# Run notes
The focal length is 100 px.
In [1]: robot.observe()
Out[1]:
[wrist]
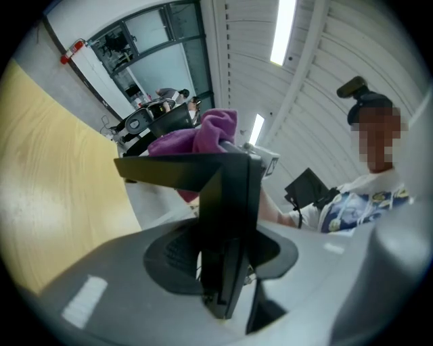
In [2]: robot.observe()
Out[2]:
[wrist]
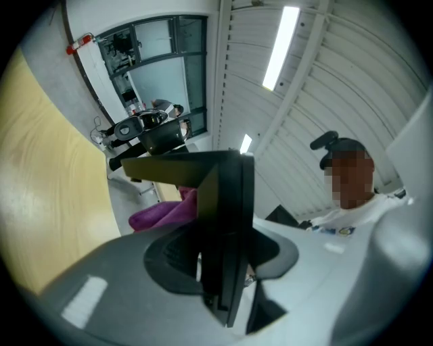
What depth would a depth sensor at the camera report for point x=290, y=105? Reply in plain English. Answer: Looking through the camera, point x=290, y=105 is about 1.15 m away.
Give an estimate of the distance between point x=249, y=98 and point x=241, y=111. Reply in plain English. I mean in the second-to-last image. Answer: A straight line from point x=249, y=98 to point x=241, y=111 would be 0.56 m long.
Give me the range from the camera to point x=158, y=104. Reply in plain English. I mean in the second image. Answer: The estimated depth of point x=158, y=104 from the camera is 1.33 m.
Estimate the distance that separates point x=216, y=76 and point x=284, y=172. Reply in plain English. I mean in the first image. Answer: The distance from point x=216, y=76 to point x=284, y=172 is 3.04 m.
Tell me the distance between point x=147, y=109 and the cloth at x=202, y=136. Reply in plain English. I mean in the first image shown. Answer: distance from point x=147, y=109 to the cloth at x=202, y=136 is roughly 1.67 m
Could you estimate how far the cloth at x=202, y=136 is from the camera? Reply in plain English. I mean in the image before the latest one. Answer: The cloth at x=202, y=136 lies at roughly 0.13 m from the camera.
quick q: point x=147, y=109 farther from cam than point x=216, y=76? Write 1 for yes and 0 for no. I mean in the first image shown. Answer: 0
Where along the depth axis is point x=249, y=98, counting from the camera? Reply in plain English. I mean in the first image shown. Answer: Point x=249, y=98 lies at roughly 2.04 m from the camera.
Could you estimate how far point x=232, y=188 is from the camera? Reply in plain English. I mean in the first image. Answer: The camera's distance to point x=232, y=188 comes out to 0.07 m.
